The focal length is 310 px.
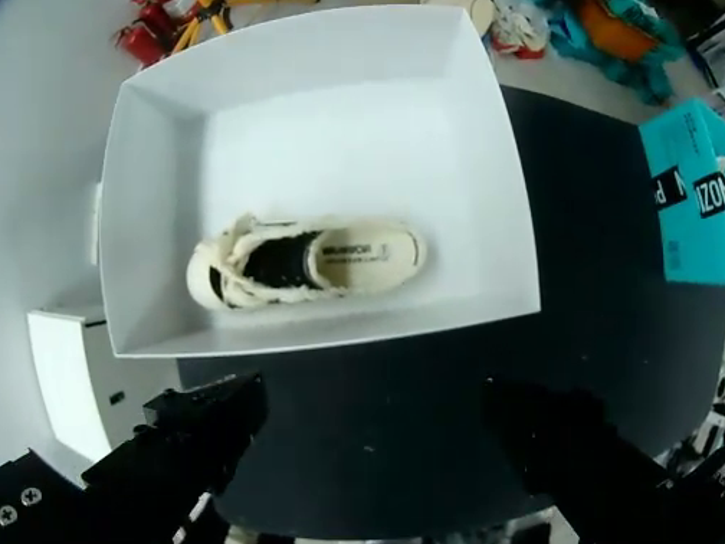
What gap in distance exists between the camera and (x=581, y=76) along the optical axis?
3.341ft

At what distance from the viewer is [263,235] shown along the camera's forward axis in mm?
260

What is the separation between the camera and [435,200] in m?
0.338

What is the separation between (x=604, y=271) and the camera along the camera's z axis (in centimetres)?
33.7

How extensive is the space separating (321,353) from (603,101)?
1755 millimetres

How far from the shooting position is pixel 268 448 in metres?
0.349

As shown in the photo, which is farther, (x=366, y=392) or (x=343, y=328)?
(x=366, y=392)

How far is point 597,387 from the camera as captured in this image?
0.337 m

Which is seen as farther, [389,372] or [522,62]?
[522,62]

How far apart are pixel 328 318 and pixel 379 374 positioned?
90 mm

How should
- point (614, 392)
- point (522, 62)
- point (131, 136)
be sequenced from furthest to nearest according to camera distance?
point (522, 62) > point (614, 392) > point (131, 136)

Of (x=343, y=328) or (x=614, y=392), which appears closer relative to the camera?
(x=343, y=328)

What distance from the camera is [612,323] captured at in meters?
0.336

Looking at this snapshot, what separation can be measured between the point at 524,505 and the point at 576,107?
653 mm

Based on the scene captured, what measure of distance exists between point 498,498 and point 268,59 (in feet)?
2.192

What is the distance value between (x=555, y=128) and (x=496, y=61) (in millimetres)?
1068

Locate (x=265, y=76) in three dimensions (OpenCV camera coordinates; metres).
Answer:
(-0.117, -0.230, 0.293)

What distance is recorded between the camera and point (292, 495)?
0.349m

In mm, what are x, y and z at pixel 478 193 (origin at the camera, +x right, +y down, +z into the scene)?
(120, -82, 293)

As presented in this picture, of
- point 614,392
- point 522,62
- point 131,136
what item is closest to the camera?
point 131,136

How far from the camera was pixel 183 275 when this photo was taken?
0.346 metres

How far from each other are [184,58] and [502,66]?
134.4cm

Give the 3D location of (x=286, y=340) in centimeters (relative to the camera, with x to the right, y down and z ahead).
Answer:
(-6.0, 5.4, 23.4)
